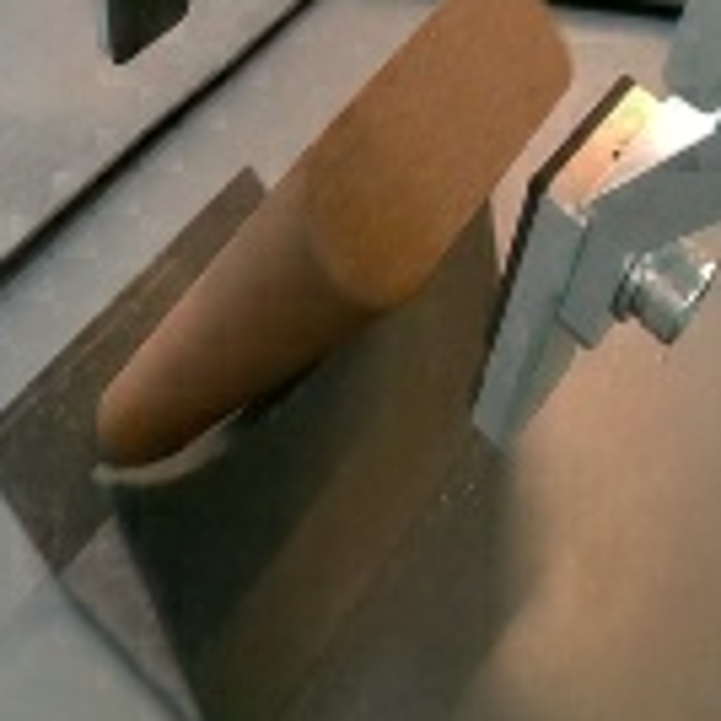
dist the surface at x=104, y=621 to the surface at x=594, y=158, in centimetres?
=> 16.9 centimetres
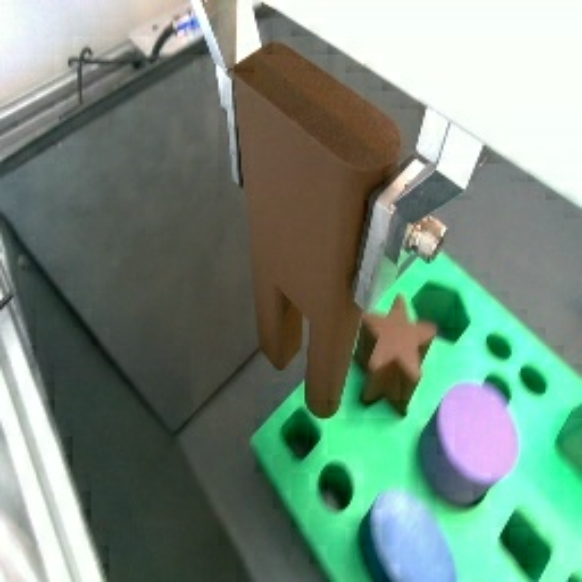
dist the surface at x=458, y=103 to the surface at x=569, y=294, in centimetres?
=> 41.7 centimetres
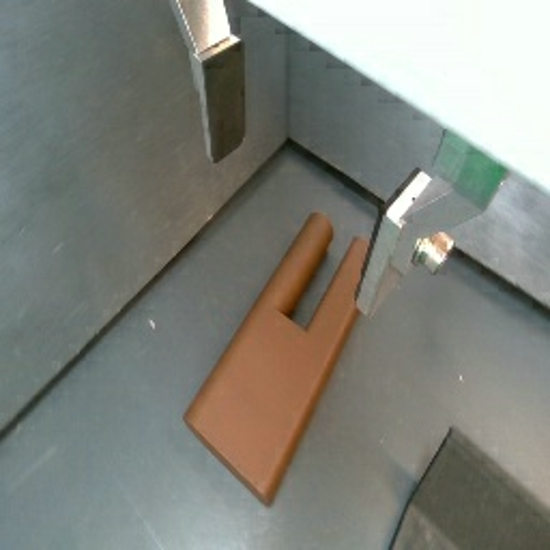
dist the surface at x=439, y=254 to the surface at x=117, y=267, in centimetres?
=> 21.2 centimetres
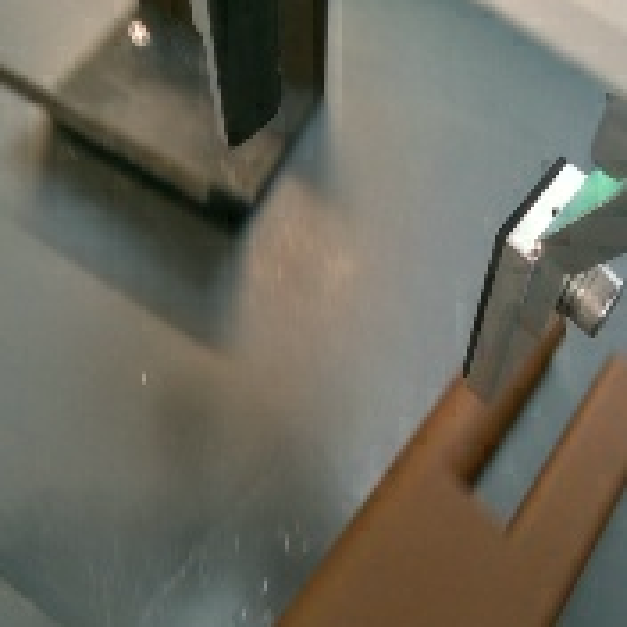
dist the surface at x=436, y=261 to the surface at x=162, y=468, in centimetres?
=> 13.5 centimetres
